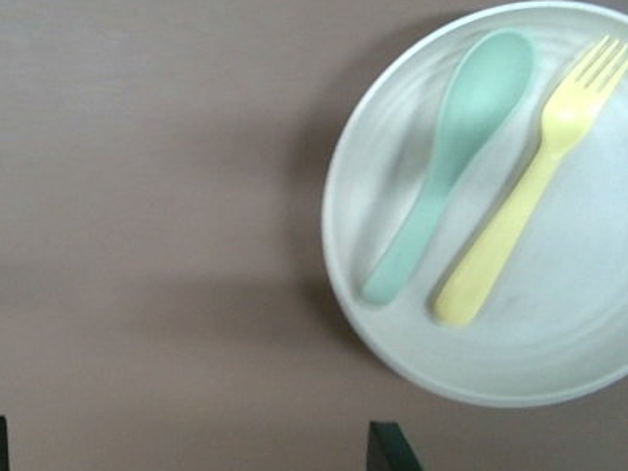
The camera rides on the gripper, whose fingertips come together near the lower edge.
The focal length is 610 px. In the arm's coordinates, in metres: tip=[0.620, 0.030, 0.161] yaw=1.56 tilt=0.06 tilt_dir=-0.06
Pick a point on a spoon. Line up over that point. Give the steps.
Spoon: pixel (490, 84)
Where the gripper would land: (208, 293)
Offset right in the image ≈ 0.141 m
Offset up in the image ≈ 0.107 m
Image right, in the arm's axes = (cos(yaw), sin(yaw)) = (cos(1.56), sin(1.56)) = (0.011, 1.000)
Image up, in the arm's axes = (-sin(yaw), cos(yaw)) = (-1.000, 0.011)
Move = offset right × image right + offset up × image up = 0.141 × (0.011, 1.000) + 0.107 × (-1.000, 0.011) = (-0.105, 0.142) m
Goal = tip + move = (0.620, 0.030) + (-0.105, 0.142) = (0.515, 0.172) m
Length of the move = √((-0.105)² + 0.142²) = 0.177 m
Already lined up (within 0.02 m)? 0.177 ≥ 0.02, so no
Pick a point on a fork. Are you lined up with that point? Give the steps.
Fork: pixel (570, 114)
Where the gripper would land: (208, 293)
Offset right in the image ≈ 0.185 m
Offset up in the image ≈ 0.092 m
Image right, in the arm's axes = (cos(yaw), sin(yaw)) = (cos(1.56), sin(1.56)) = (0.011, 1.000)
Image up, in the arm's axes = (-sin(yaw), cos(yaw)) = (-1.000, 0.011)
Move = offset right × image right + offset up × image up = 0.185 × (0.011, 1.000) + 0.092 × (-1.000, 0.011) = (-0.090, 0.186) m
Goal = tip + move = (0.620, 0.030) + (-0.090, 0.186) = (0.530, 0.216) m
Length of the move = √((-0.090)² + 0.186²) = 0.207 m
Lined up (within 0.02 m)? 0.207 ≥ 0.02, so no
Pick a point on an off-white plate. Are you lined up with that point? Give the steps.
Off-white plate: pixel (616, 263)
Where the gripper would land: (208, 293)
Offset right in the image ≈ 0.220 m
Offset up in the image ≈ 0.012 m
Image right, in the arm's axes = (cos(yaw), sin(yaw)) = (cos(1.56), sin(1.56)) = (0.011, 1.000)
Image up, in the arm's axes = (-sin(yaw), cos(yaw)) = (-1.000, 0.011)
Move = offset right × image right + offset up × image up = 0.220 × (0.011, 1.000) + 0.012 × (-1.000, 0.011) = (-0.010, 0.220) m
Goal = tip + move = (0.620, 0.030) + (-0.010, 0.220) = (0.610, 0.250) m
Length of the move = √((-0.010)² + 0.220²) = 0.220 m
Lined up (within 0.02 m)? 0.220 ≥ 0.02, so no
